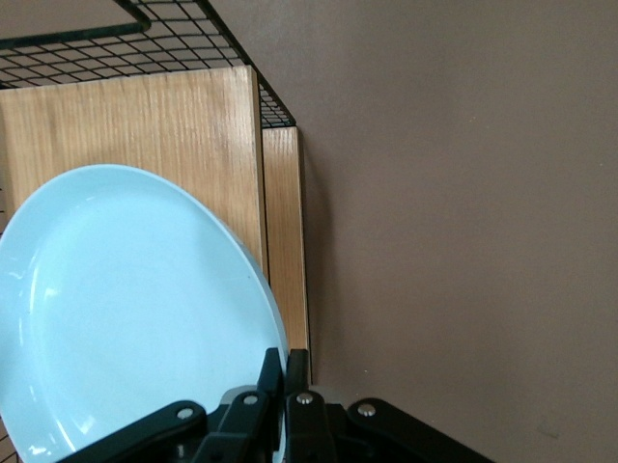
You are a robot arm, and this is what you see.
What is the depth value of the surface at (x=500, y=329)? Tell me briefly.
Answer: Maybe 33.5 centimetres.
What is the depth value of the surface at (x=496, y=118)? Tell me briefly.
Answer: Maybe 32.6 centimetres.
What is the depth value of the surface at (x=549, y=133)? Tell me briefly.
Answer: Maybe 32.1 centimetres.
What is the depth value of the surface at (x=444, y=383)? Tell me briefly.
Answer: Maybe 34.7 centimetres.
